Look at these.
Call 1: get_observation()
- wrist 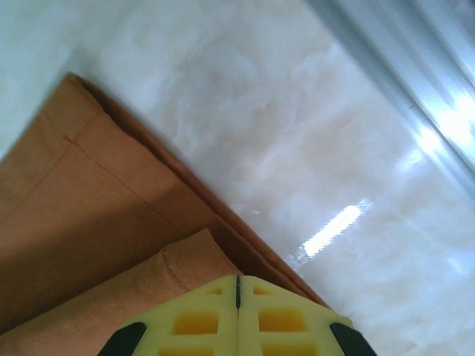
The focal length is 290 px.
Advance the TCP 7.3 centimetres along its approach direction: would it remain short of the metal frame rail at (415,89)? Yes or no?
No
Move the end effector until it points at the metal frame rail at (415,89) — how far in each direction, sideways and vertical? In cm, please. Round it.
7 centimetres to the right; 6 centimetres up
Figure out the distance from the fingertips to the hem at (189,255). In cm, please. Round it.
4 centimetres
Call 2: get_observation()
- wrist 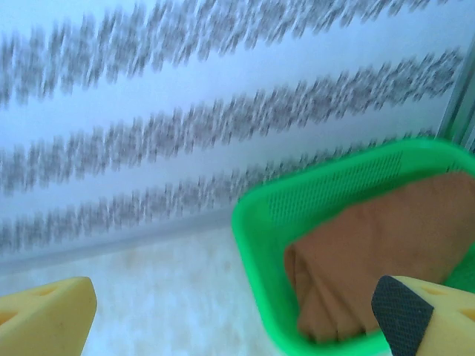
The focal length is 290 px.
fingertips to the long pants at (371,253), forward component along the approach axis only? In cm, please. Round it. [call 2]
21 centimetres
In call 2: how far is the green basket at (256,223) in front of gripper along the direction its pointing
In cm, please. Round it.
32 centimetres
